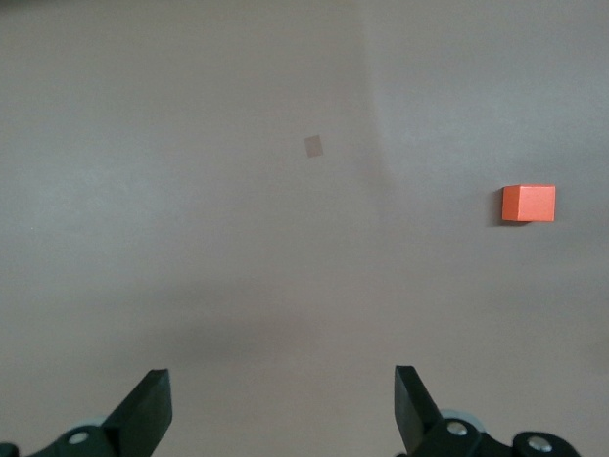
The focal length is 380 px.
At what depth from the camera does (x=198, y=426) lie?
59.7 centimetres

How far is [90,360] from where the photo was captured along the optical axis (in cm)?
60.0

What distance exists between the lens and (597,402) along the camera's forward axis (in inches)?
22.08

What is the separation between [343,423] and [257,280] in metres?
0.260

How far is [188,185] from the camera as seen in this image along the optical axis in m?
0.573

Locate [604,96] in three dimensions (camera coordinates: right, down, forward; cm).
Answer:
(42.7, -18.8, 53.2)

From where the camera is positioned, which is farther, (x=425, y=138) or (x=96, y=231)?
(x=96, y=231)

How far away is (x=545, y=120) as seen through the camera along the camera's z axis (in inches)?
21.20

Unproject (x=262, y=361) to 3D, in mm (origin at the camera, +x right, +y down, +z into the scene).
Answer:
(-64, 206, 585)

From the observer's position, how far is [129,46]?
56.4 centimetres

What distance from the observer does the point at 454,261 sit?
0.559m

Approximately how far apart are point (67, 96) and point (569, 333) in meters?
0.835

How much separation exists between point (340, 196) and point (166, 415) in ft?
1.462

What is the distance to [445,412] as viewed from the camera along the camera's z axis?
567 millimetres

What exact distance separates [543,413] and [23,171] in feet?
2.889

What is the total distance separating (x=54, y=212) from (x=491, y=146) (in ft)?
2.186

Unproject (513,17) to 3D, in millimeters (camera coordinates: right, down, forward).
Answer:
(296, -300, 531)

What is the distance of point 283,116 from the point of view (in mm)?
558

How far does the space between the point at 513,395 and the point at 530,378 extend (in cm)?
3.7

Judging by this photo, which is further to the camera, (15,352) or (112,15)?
(15,352)

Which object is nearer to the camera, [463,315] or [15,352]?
[463,315]
